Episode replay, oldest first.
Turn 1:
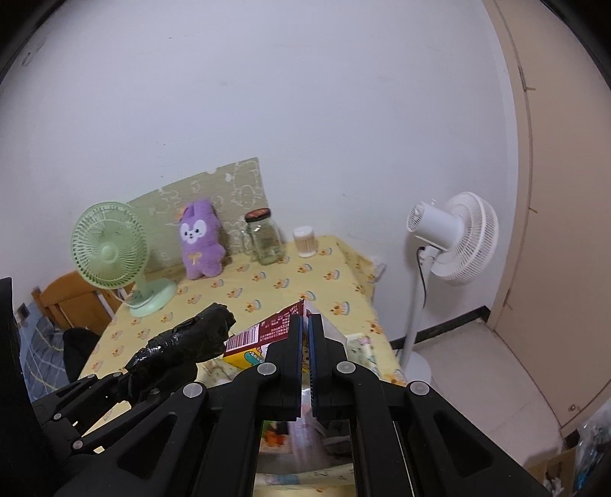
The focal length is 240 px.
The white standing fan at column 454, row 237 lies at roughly 22.2 inches from the camera.
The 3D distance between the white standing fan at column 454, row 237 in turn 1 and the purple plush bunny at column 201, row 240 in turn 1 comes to 27.8 inches.
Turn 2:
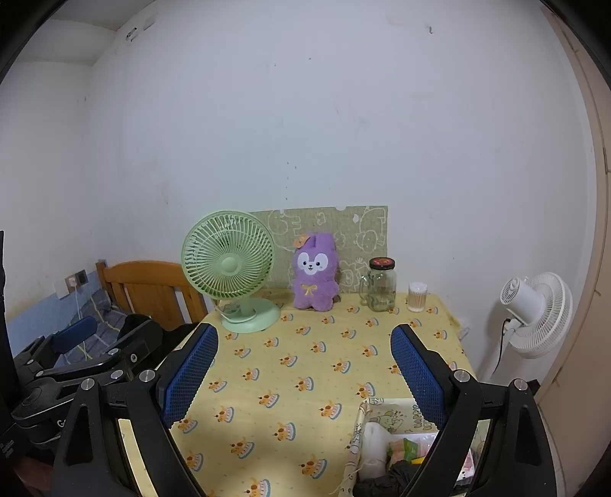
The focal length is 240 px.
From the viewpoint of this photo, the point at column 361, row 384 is 15.7 inches away.
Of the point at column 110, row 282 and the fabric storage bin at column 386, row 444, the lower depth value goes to the fabric storage bin at column 386, row 444.
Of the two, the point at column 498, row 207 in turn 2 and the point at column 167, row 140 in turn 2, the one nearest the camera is the point at column 498, row 207 in turn 2.
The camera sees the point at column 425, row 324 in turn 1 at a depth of 40.7 inches.
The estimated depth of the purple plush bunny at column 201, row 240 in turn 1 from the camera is 23.7 inches.
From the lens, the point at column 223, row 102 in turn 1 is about 20.5 inches away.
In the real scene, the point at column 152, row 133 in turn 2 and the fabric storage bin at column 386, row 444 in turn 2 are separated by 45.4 inches, point to point.
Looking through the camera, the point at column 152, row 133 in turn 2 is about 28.0 inches away.
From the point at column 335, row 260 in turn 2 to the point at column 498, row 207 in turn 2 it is 22.9 inches.
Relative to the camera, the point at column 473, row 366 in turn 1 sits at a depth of 34.4 inches.
